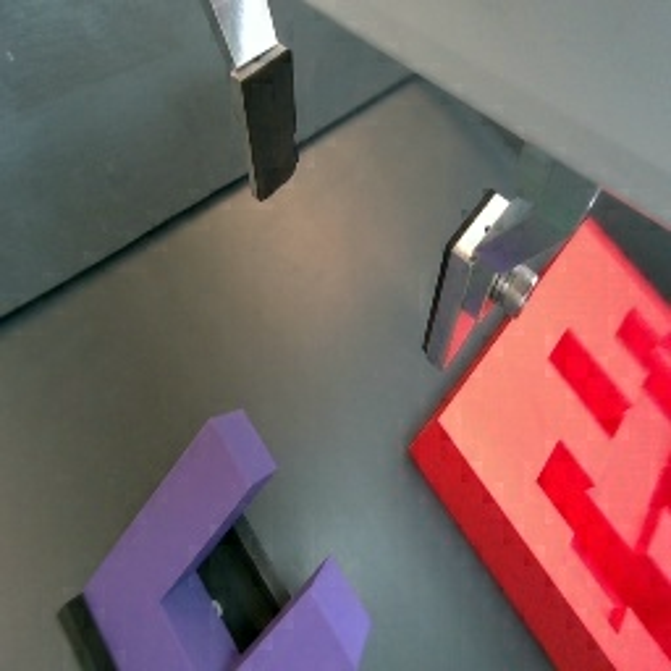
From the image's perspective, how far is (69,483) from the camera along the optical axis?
0.24m

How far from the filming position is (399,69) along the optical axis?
17.66 inches

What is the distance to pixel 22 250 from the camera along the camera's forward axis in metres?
0.26

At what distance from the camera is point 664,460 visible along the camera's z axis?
0.985ft

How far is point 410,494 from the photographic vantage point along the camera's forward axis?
29.1 cm

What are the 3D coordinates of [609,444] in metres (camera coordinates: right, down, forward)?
(0.196, 0.057, 0.282)

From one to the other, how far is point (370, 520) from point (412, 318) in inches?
5.22

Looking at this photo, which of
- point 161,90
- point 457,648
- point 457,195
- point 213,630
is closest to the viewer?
point 213,630

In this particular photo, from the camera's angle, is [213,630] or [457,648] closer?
[213,630]

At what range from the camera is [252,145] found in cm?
15.0

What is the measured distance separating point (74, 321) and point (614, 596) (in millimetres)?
407

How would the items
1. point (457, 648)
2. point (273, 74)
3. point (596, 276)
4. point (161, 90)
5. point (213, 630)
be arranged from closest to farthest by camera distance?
point (273, 74) < point (213, 630) < point (457, 648) < point (161, 90) < point (596, 276)

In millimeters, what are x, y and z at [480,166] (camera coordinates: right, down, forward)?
(165, -136, 439)

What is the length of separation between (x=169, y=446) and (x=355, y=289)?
0.557 ft

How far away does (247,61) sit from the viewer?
0.447ft

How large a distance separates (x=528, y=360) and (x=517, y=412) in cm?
3.5

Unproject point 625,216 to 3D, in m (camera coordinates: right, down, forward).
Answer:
(0.300, -0.090, 0.408)

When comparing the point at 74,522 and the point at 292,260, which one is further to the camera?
the point at 292,260

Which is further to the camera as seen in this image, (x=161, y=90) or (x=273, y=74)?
(x=161, y=90)

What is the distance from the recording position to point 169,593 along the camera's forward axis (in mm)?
189

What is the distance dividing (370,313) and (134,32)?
0.23 m

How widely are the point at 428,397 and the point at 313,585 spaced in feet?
0.59

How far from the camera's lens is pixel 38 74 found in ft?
0.84
